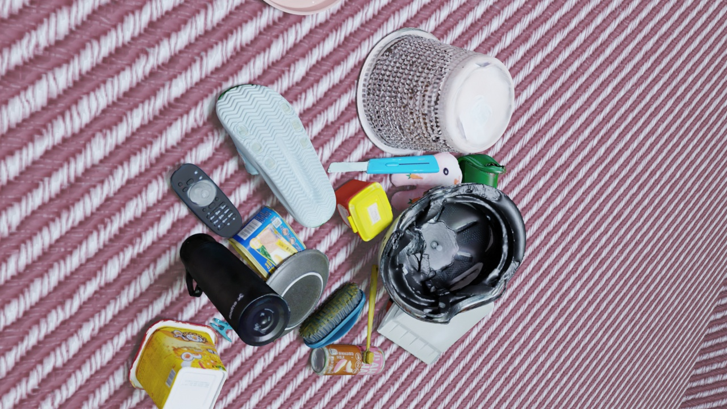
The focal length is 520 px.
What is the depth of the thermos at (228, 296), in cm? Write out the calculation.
Edge pixels: (180, 247), (281, 334)
Physical size across the line of sight ≈ 18.2 cm
Size in the image = √((281 − 180)² + (334 − 247)²) = 133 px
Distance = focal length × physical size / size in the image = 520 × 18.2 / 133 = 71.2 cm
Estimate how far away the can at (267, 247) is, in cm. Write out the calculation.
Edge pixels: (249, 220), (283, 261)
Physical size across the line of sight ≈ 8.6 cm
Size in the image = √((283 − 249)² + (261 − 220)²) = 53 px
Distance = focal length × physical size / size in the image = 520 × 8.6 / 53 = 84.4 cm
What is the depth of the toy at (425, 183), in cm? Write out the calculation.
Edge pixels: (390, 201), (460, 167)
Physical size across the line of sight ≈ 15.0 cm
Size in the image = √((460 − 390)² + (201 − 167)²) = 78 px
Distance = focal length × physical size / size in the image = 520 × 15.0 / 78 = 100.0 cm
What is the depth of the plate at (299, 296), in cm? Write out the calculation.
Edge pixels: (319, 250), (279, 337)
Physical size across the line of sight ≈ 16.1 cm
Size in the image = √((319 − 279)² + (337 − 250)²) = 96 px
Distance = focal length × physical size / size in the image = 520 × 16.1 / 96 = 87.2 cm
